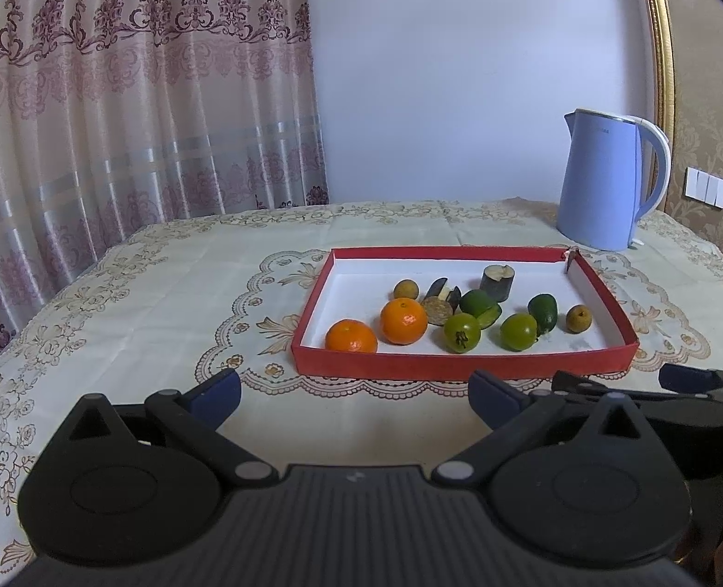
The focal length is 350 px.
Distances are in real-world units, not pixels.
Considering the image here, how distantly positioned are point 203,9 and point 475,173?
3.419 feet

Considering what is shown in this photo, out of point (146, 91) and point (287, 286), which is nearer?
point (287, 286)

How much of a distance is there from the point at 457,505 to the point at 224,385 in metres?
0.094

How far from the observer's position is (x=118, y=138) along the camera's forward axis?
26.24 inches

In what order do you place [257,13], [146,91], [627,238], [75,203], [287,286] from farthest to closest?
[257,13], [146,91], [75,203], [627,238], [287,286]

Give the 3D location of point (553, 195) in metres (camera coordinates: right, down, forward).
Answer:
(0.659, -0.333, 1.019)

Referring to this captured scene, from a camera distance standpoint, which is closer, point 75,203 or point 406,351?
point 406,351

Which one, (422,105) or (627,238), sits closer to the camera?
(627,238)

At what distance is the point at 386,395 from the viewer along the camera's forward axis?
263mm

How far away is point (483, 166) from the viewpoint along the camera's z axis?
107.4 centimetres

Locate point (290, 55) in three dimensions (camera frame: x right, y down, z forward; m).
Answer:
(-0.269, -0.909, 1.070)

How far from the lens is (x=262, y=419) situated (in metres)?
0.245

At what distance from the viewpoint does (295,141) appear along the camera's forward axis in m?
1.221

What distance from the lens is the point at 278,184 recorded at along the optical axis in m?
1.233

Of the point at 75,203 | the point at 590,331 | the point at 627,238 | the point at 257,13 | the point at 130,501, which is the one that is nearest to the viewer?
the point at 130,501

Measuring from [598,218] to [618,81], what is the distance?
69.8 centimetres

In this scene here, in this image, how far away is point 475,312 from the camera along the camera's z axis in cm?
30.8

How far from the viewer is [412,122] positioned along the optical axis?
1.100 m

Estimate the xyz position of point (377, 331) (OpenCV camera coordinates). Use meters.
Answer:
(0.015, 0.036, 0.330)

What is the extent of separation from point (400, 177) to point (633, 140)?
3.004 ft

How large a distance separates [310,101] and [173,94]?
578 mm

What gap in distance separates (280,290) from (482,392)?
0.326m

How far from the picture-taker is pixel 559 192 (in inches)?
39.53
